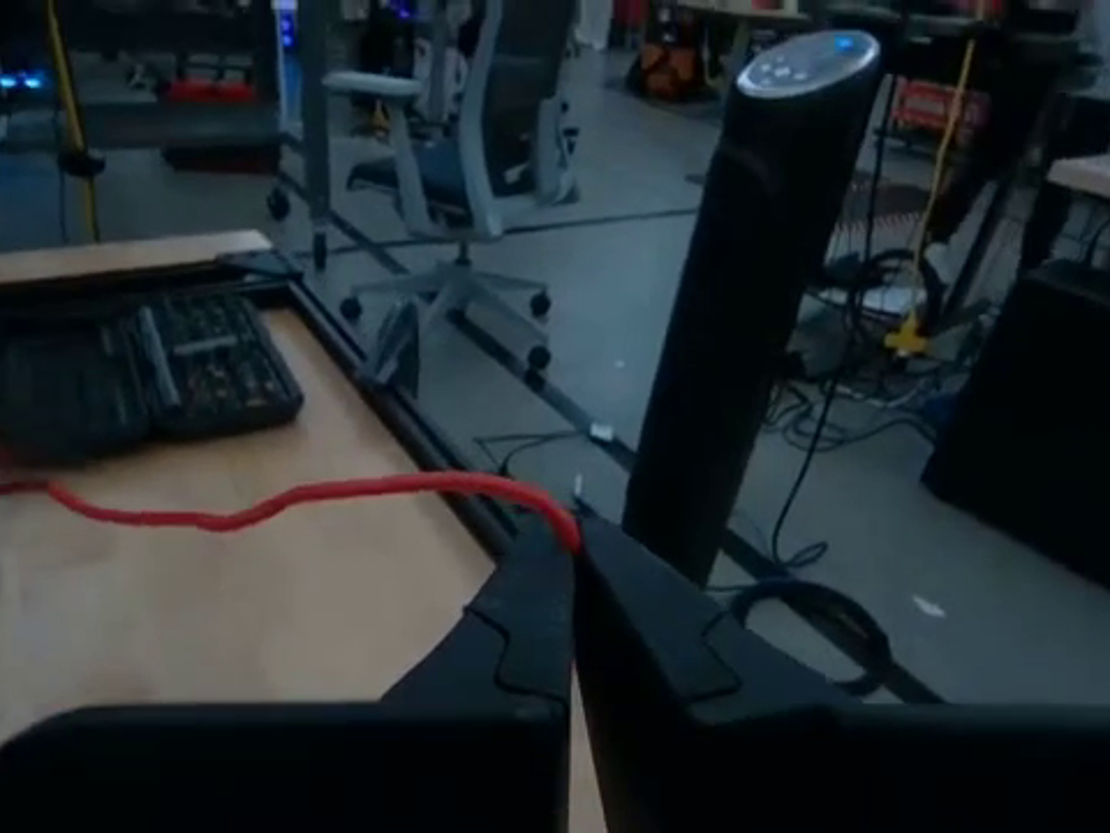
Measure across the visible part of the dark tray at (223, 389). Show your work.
Real size: about 8.7 cm
Edges: (145, 373), (277, 349)
Apparent size = sqrt((277 - 145)^2 + (373 - 349)^2) = 134 px
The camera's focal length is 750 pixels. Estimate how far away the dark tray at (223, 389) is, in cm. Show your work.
Distance from the camera = focal length * real size / apparent size = 750 * 8.7 / 134 = 48.7 cm
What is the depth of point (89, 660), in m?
0.324
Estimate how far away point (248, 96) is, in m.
2.987
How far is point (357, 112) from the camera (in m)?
3.369
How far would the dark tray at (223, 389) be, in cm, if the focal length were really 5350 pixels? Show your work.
Distance from the camera = focal length * real size / apparent size = 5350 * 8.7 / 134 = 347.4 cm
